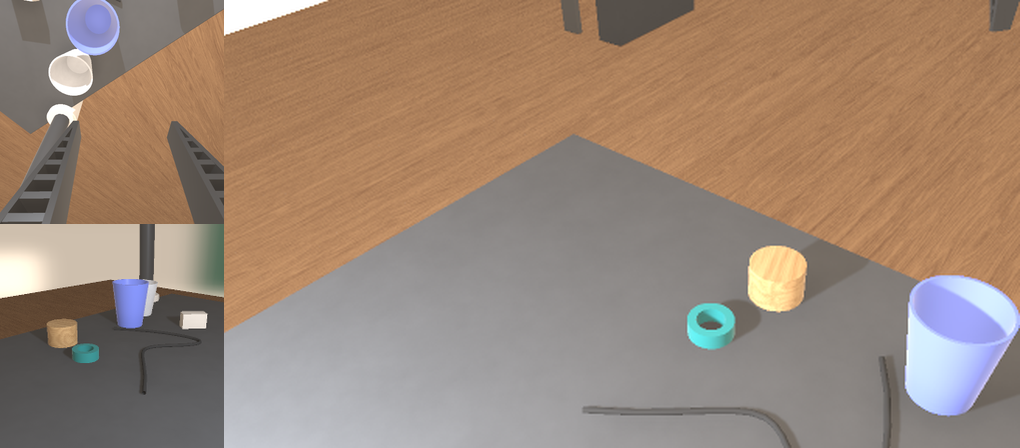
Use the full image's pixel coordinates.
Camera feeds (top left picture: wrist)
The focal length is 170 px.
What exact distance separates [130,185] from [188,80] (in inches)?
63.31

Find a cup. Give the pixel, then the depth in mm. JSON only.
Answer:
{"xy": [92, 26], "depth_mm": 376}

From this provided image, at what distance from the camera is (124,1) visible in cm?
35.1

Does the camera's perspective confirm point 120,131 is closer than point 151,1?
No

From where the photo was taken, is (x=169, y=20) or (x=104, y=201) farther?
(x=104, y=201)

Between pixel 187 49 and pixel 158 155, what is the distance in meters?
1.187

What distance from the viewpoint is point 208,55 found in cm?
127.9

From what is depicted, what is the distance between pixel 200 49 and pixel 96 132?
46.81 inches

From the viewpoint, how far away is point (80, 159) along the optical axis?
201.7 centimetres

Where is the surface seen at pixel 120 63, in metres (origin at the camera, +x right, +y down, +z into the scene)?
(0.022, -0.124, 0.427)

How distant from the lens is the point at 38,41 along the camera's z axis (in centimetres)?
40.0

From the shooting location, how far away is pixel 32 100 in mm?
496

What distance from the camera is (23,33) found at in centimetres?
39.1

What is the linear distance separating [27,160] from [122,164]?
1146 mm

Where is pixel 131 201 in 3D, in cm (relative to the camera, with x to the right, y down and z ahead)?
(30.5, 137.8, 257.4)

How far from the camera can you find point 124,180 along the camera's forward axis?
7.378 feet

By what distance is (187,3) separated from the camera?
0.350 meters
